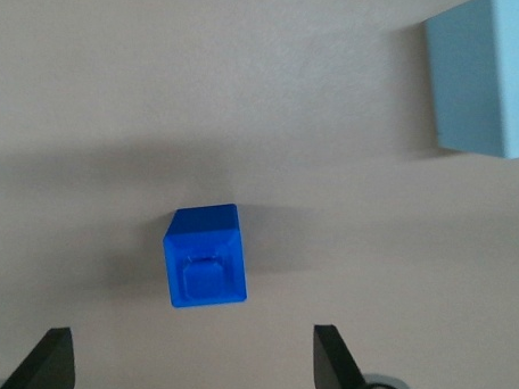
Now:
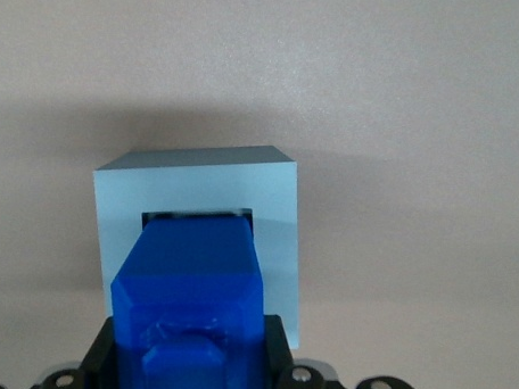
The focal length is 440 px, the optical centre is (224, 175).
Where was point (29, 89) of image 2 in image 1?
out of view
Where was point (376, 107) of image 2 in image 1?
out of view
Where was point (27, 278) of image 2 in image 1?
[340, 153]
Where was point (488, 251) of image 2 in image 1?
out of view
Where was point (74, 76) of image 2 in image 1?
out of view
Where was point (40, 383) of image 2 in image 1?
on the gripper
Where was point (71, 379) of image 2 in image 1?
on the gripper
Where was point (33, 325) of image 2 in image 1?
[346, 198]
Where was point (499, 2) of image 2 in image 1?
out of view
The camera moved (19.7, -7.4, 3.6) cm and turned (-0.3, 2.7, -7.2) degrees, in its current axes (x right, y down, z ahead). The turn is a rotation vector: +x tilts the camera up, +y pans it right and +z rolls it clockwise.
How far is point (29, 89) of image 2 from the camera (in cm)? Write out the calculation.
In image 1: out of view, so can't triangulate
Depth ≈ 26.6 cm
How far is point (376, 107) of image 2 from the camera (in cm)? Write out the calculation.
In image 1: out of view, so can't triangulate
Depth ≈ 27.4 cm
